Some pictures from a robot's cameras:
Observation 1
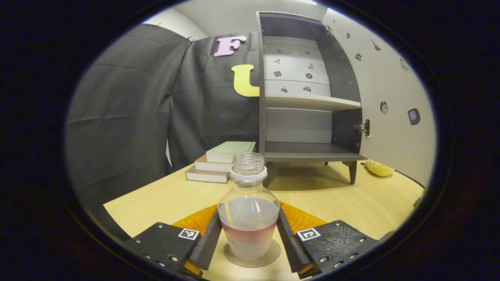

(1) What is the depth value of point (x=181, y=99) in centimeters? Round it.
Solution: 82
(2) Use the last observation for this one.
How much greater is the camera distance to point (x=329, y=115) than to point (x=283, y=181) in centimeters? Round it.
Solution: 12
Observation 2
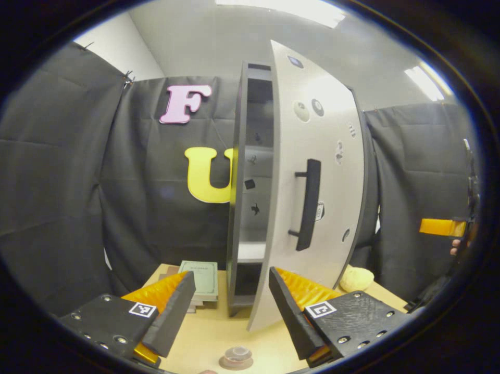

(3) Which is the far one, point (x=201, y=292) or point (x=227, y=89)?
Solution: point (x=227, y=89)
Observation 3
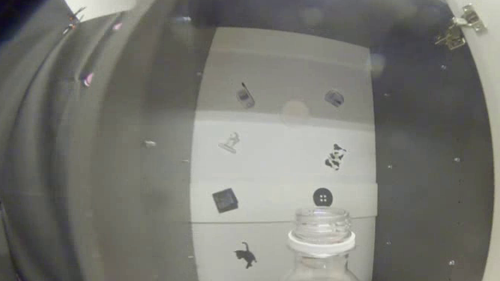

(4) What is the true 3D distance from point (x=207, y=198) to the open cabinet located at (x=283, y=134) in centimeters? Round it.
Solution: 19
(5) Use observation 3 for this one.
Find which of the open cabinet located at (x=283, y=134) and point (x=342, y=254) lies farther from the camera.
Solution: open cabinet located at (x=283, y=134)
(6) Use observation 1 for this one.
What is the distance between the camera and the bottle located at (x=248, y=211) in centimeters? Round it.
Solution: 9
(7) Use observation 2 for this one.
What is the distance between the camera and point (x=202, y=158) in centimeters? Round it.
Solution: 82
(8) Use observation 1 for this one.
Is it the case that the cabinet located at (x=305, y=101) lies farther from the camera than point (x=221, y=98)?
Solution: no
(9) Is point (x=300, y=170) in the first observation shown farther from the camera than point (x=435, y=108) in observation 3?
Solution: yes
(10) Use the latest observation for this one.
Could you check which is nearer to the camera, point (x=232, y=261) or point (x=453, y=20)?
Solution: point (x=453, y=20)
